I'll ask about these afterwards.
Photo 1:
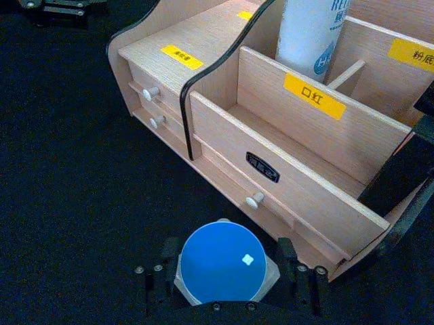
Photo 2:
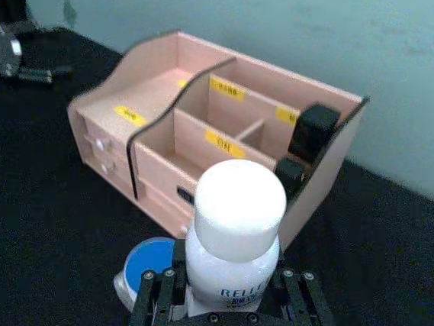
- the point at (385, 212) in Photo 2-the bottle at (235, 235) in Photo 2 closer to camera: bottle at (235, 235) in Photo 2
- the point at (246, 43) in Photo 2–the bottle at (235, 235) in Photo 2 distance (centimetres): 43.0
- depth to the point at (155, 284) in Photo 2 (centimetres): 13.5
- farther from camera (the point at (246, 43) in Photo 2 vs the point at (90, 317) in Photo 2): point at (246, 43) in Photo 2
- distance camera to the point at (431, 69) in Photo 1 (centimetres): 18.1
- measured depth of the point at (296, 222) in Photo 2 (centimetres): 30.0
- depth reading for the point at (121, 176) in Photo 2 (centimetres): 37.4
